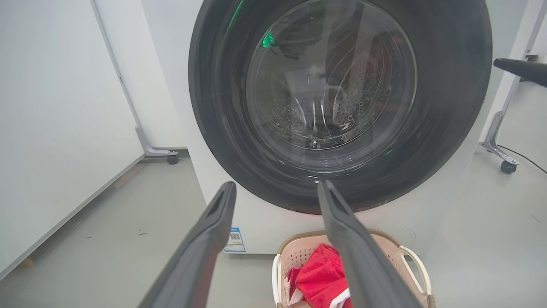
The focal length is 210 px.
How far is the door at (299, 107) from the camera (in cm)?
29.8
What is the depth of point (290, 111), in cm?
40.9
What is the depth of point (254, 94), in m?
0.371
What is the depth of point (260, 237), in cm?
51.1
